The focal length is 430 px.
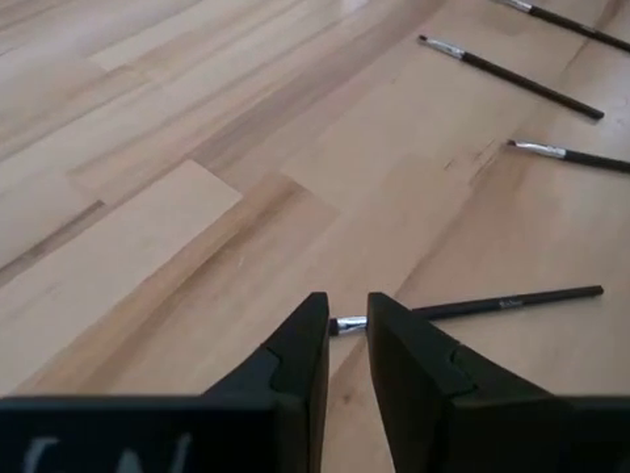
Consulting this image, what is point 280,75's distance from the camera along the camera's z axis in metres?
0.286

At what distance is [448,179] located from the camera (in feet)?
0.802

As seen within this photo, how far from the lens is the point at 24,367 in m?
0.164

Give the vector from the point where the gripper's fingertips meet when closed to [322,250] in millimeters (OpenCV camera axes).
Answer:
(-6, -13, 99)

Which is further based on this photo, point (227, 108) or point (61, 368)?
point (227, 108)

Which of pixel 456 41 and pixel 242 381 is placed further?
pixel 456 41

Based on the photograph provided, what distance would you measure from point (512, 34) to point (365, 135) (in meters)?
0.186

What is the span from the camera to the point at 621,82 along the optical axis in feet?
1.049

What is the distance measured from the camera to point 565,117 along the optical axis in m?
0.289

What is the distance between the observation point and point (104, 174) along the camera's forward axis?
22.3 cm

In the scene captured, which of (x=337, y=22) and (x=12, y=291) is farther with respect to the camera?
(x=337, y=22)

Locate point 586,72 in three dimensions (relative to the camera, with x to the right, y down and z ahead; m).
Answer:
(0.206, -0.124, 0.322)

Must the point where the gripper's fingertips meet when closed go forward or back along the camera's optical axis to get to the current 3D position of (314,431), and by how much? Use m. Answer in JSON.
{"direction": "back", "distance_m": 0.040}

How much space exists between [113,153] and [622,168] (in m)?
0.303

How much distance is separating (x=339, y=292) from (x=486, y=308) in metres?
0.068

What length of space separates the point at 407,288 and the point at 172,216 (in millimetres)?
120

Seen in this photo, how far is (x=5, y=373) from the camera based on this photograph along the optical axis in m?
0.162

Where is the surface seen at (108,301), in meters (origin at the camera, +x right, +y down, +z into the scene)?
(-0.090, 0.028, 0.183)

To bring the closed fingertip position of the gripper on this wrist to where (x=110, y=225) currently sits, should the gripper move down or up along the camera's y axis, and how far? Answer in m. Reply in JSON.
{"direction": "up", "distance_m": 0.025}

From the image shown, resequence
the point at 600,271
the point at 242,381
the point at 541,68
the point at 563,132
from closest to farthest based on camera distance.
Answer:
1. the point at 242,381
2. the point at 600,271
3. the point at 563,132
4. the point at 541,68

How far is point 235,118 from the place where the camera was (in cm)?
25.7

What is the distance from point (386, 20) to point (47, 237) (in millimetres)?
289

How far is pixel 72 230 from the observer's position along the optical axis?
20.2 cm

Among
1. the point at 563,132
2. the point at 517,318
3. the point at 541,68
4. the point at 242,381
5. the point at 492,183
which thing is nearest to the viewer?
the point at 242,381

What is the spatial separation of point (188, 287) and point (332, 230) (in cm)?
7.5

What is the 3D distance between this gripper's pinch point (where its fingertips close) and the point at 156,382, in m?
0.098

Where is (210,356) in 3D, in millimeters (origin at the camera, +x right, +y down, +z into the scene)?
(-43, 49, 174)
